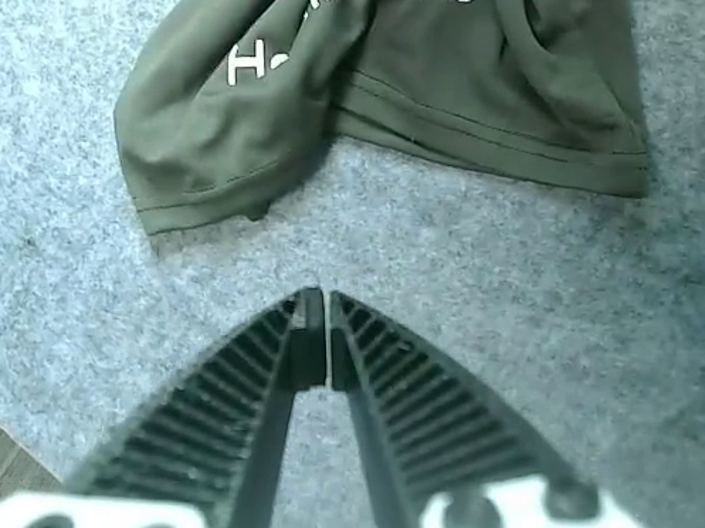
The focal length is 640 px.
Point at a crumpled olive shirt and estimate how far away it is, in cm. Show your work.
Pixel: (477, 44)
Endpoints: (139, 55), (630, 16)
Size in the image = sqrt((630 - 139)^2 + (55 - 16)^2) = 493 px
True size: about 21.9 cm
Depth = focal length * true size / size in the image = 640 * 21.9 / 493 = 28.4 cm
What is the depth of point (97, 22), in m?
0.325
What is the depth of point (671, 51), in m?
0.280
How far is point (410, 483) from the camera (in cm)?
8.1
